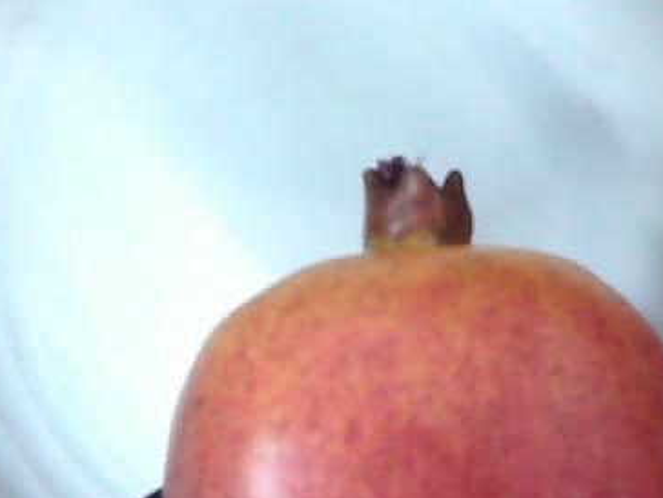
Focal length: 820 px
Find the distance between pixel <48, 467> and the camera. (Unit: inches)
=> 8.2 inches
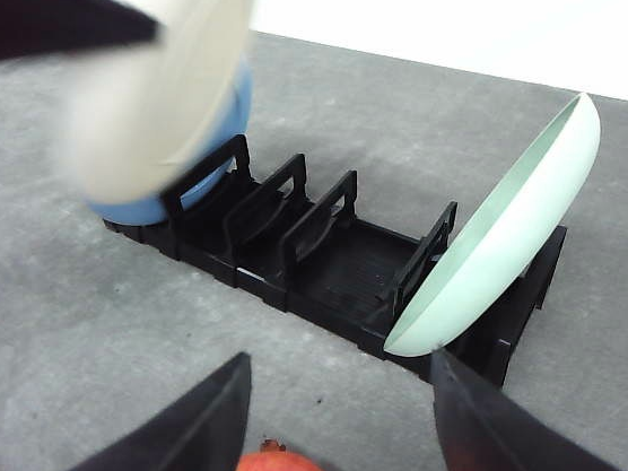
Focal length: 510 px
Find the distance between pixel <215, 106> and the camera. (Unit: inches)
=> 12.9 inches
